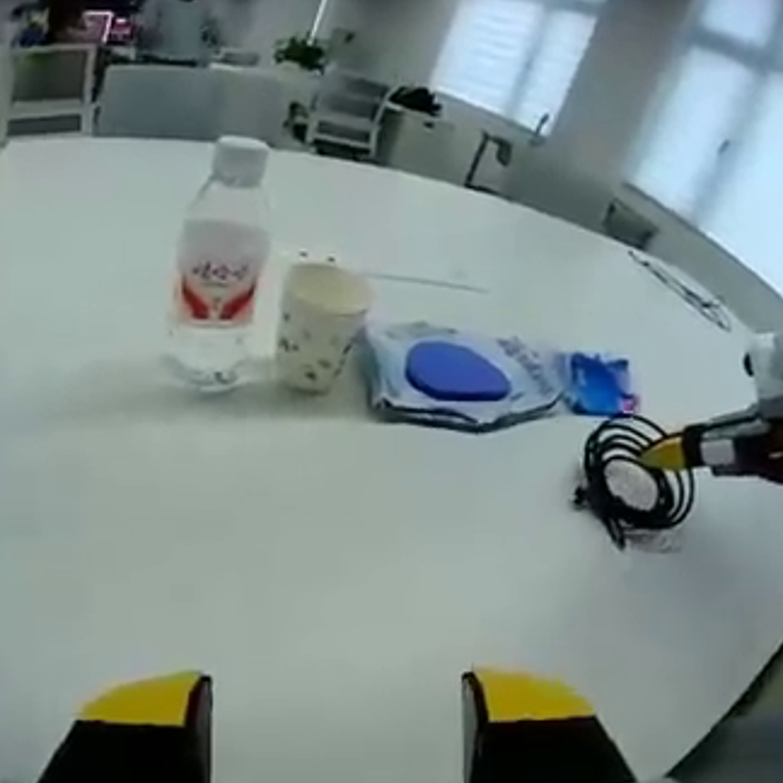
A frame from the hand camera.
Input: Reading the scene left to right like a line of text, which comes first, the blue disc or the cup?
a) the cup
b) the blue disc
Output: a
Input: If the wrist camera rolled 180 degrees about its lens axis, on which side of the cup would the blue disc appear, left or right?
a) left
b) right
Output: a
